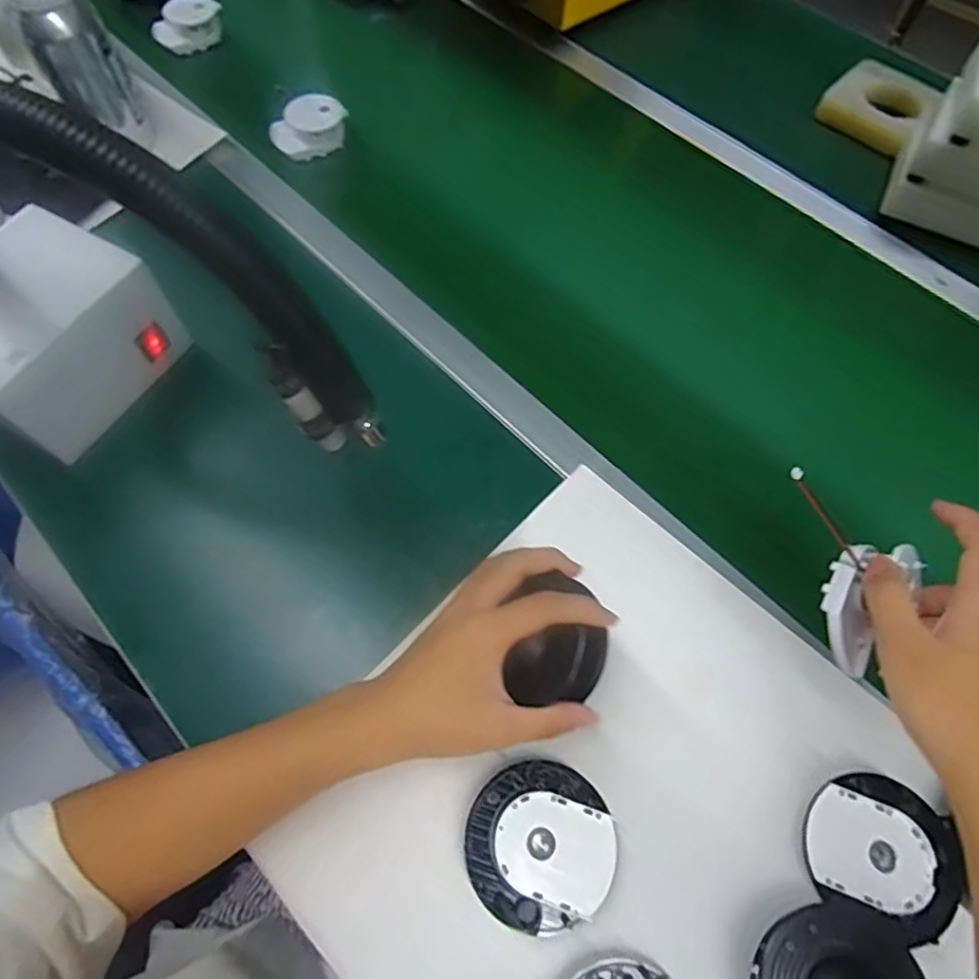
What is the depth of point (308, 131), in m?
0.683
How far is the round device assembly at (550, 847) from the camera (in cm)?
41.4
